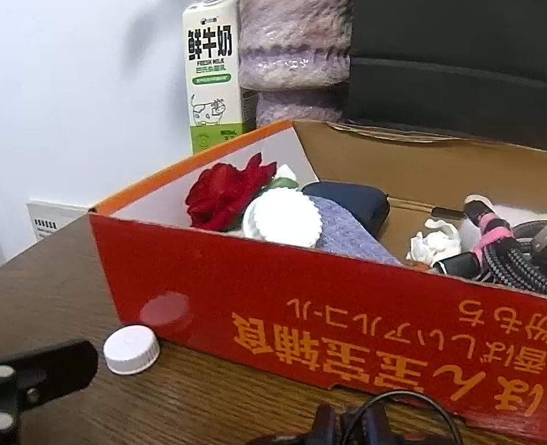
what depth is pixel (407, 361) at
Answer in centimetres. Approximately 14.6 centimetres.
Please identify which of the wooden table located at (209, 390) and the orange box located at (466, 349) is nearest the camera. The orange box.
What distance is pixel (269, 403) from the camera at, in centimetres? Approximately 17.4 centimetres.
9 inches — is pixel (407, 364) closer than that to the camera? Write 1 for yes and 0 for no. 1
